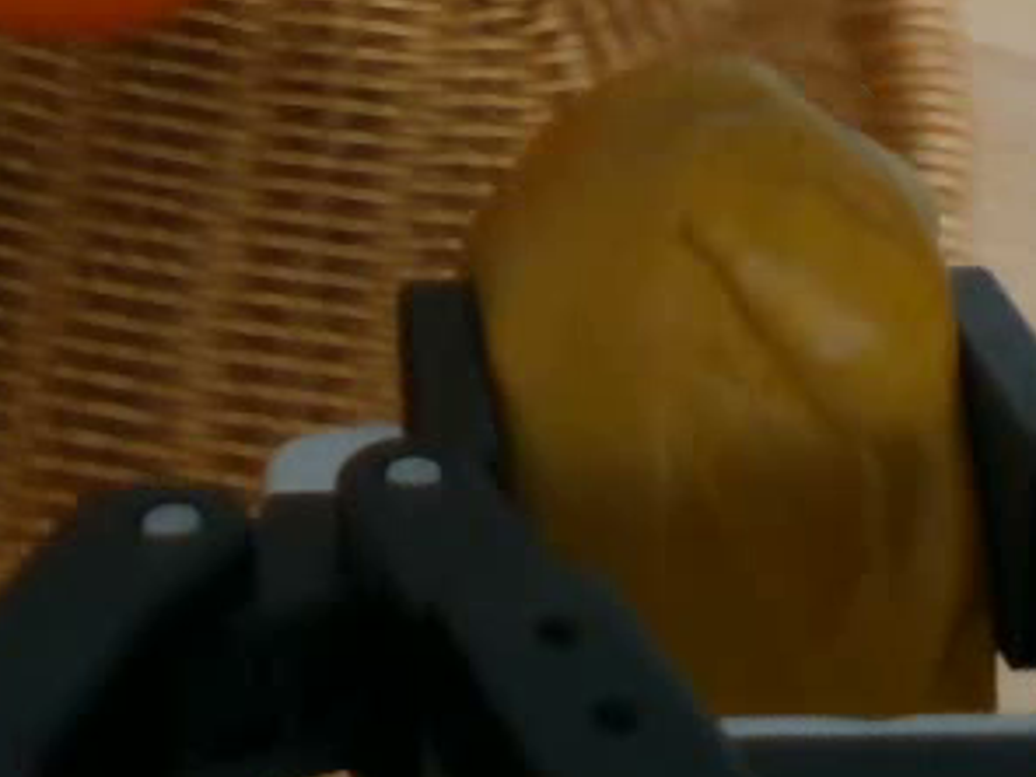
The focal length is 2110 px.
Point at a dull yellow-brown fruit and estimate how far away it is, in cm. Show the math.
Pixel: (712, 278)
Endpoints: (508, 421), (953, 369)
Apparent size = √((953 - 508)² + (421 - 369)²) = 448 px
Actual size ≈ 3.6 cm
Depth = focal length × actual size / apparent size = 2110 × 3.6 / 448 = 17.0 cm
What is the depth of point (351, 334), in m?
0.365
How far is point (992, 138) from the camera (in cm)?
37.1
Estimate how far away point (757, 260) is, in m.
0.172
